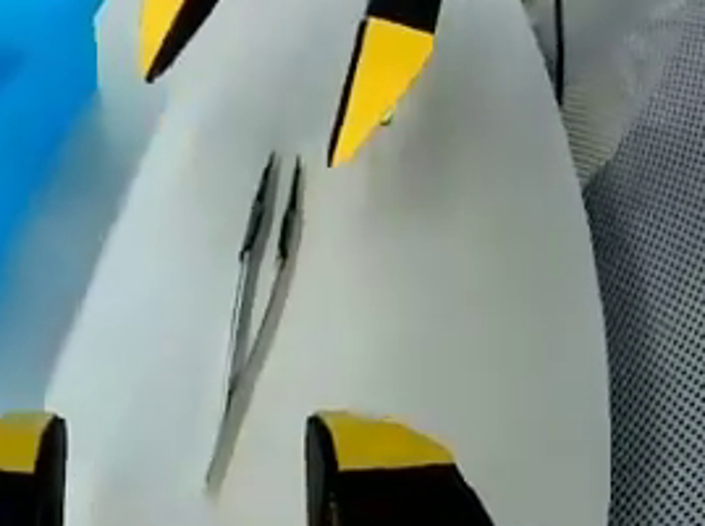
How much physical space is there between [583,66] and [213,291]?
0.26 m

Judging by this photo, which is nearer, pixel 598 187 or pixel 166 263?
pixel 166 263

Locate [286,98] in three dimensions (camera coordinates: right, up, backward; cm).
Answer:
(-2.7, 7.0, -22.7)

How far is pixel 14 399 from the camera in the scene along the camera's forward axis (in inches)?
5.35

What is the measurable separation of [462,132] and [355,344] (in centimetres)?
11.8

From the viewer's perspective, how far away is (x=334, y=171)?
0.701 feet

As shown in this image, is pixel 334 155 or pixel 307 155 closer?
pixel 334 155

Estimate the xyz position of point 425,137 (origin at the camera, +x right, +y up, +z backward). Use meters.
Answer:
(0.033, 0.053, -0.238)

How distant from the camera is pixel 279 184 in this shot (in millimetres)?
203

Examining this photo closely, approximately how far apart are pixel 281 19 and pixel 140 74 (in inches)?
3.26

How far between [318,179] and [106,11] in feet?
0.45

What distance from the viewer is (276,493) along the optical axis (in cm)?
14.9

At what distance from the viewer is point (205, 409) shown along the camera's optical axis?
15.5 cm

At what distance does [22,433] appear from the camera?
89 mm

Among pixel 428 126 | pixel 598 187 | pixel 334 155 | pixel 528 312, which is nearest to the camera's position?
pixel 334 155

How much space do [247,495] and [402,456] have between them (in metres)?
0.07

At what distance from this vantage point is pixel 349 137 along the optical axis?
0.535 ft

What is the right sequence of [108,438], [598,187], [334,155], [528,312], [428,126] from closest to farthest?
[108,438]
[334,155]
[528,312]
[428,126]
[598,187]

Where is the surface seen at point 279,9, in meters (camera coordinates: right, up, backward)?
(-0.033, 0.128, -0.259)

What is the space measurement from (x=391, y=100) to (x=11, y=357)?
0.14 metres

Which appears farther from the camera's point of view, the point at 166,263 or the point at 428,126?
the point at 428,126

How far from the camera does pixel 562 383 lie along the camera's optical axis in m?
0.20

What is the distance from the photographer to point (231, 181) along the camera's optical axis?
0.20 metres
